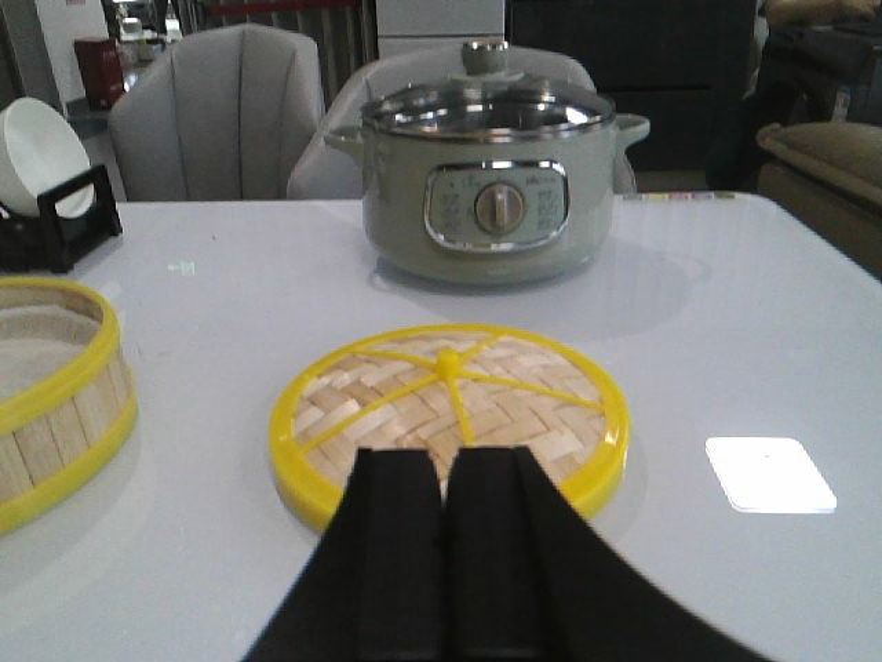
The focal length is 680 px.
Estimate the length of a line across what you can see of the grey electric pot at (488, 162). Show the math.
Actual size ≈ 26.1 cm
Edges: (363, 106), (603, 237)
Size in pixels = √((603 - 363)² + (237 - 106)²) = 273 px
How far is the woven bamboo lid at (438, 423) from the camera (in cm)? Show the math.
Actual size ≈ 21.4 cm
Edges: (271, 432), (626, 415)
Size in pixels = √((626 - 271)² + (432 - 415)²) = 355 px
Distance from the camera = focal length × actual size / size in pixels = 680 × 21.4 / 355 = 41.0 cm
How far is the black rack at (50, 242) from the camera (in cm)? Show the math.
Actual size ≈ 7.7 cm
Edges: (43, 193), (72, 266)
Size in pixels = √((72 - 43)² + (266 - 193)²) = 79 px
Distance from the camera = focal length × actual size / size in pixels = 680 × 7.7 / 79 = 66.3 cm
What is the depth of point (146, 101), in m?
1.451
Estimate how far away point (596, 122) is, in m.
0.577
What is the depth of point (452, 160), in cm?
55.6
